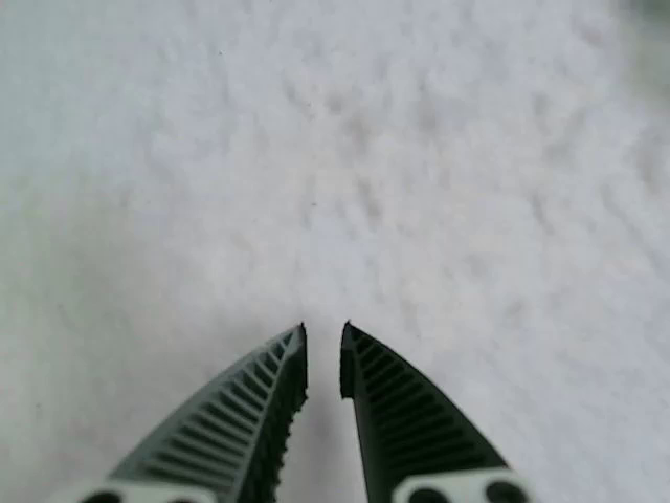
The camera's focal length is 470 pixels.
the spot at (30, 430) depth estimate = 163 millimetres
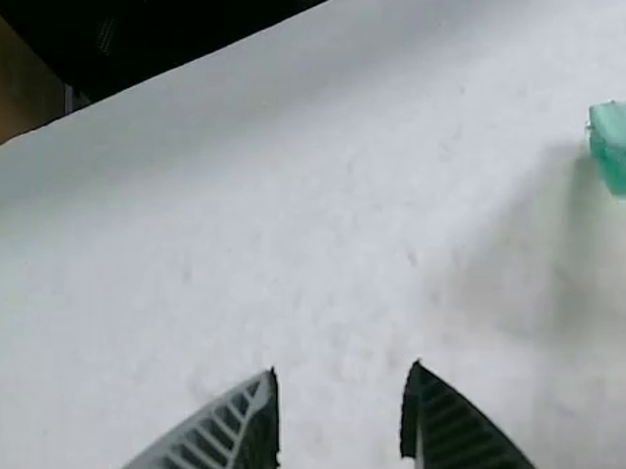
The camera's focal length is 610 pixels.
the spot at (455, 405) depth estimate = 117 millimetres
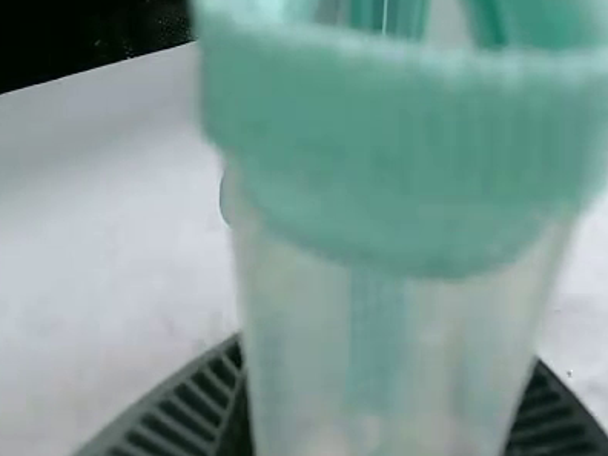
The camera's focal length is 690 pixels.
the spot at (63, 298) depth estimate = 314 millimetres
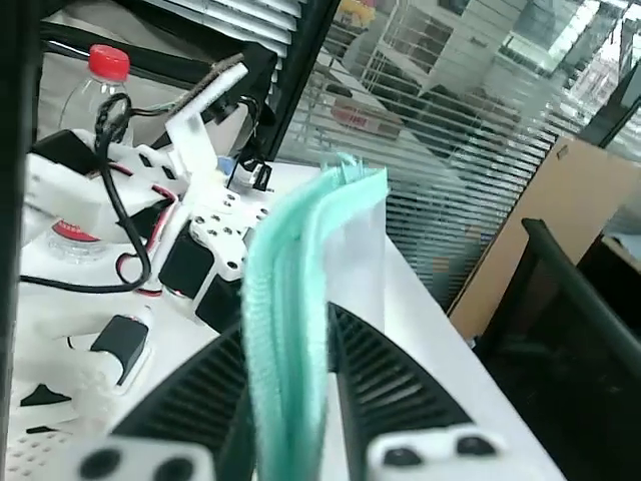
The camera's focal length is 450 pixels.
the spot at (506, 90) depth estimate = 1094 millimetres
